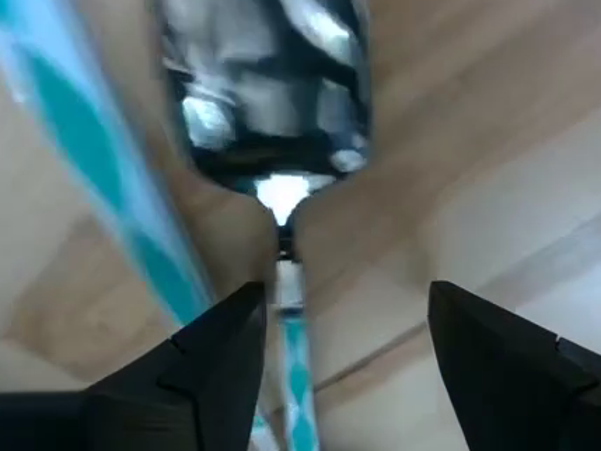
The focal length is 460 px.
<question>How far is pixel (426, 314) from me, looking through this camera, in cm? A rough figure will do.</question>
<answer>Approximately 11 cm</answer>
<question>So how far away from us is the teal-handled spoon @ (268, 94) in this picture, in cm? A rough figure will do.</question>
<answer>Approximately 8 cm</answer>
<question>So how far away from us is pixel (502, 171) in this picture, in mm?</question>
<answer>Approximately 93 mm</answer>
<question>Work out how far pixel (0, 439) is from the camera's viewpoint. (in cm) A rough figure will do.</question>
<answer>Approximately 4 cm</answer>
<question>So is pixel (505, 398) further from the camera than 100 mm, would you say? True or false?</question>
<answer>False</answer>
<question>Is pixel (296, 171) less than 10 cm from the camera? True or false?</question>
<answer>True</answer>
